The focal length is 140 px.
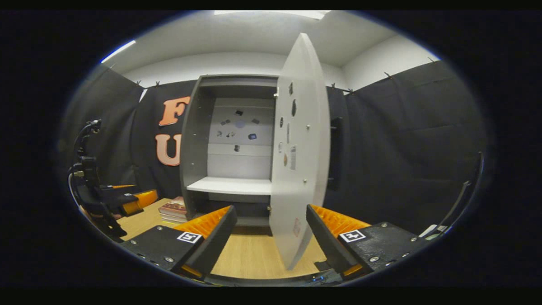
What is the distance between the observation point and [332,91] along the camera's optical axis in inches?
38.79

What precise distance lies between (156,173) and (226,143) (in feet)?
2.473

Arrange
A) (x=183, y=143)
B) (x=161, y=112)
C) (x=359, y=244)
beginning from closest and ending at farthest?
(x=359, y=244) < (x=183, y=143) < (x=161, y=112)

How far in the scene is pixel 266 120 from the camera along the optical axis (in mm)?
871

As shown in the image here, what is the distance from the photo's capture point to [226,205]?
759 millimetres

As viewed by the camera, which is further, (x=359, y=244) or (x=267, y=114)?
(x=267, y=114)

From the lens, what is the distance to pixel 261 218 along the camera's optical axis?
2.070 feet

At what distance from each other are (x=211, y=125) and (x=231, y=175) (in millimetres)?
391

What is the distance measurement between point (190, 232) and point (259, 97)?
0.905 m

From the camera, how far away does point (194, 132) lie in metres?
0.572

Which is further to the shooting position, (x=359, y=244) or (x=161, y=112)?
(x=161, y=112)

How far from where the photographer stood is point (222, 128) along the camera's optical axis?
2.718 feet

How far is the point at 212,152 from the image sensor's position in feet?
2.688

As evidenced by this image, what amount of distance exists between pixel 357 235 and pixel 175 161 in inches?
45.27

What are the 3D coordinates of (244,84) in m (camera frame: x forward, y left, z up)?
(0.574, 0.128, 0.375)

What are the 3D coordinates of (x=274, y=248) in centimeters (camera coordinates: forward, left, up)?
(47.0, -1.7, -49.3)

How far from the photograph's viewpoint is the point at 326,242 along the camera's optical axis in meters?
0.073
